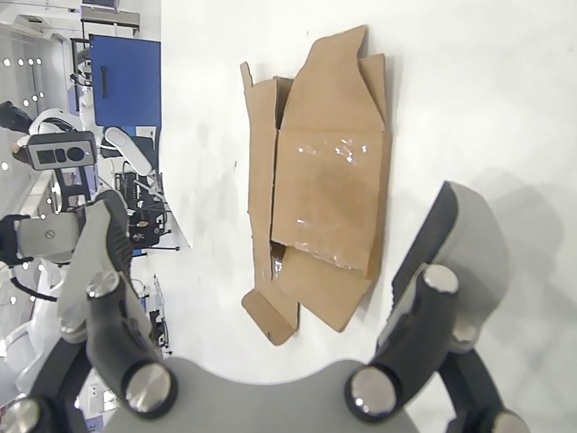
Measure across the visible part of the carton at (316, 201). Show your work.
Physical size ≈ 17.3 cm
Endpoints: (315, 41), (317, 315)
Size in pixels = √((317 − 315)² + (315 − 41)²) = 274 px
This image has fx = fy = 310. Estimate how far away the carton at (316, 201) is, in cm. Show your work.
Distance from the camera = focal length × physical size ÷ size in pixels = 310 × 17.3 ÷ 274 = 19.6 cm
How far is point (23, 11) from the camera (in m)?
5.47
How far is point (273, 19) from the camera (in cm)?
24.6
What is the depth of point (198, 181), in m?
0.46
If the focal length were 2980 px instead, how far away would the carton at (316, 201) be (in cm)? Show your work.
Distance from the camera = focal length × physical size ÷ size in pixels = 2980 × 17.3 ÷ 274 = 188.2 cm
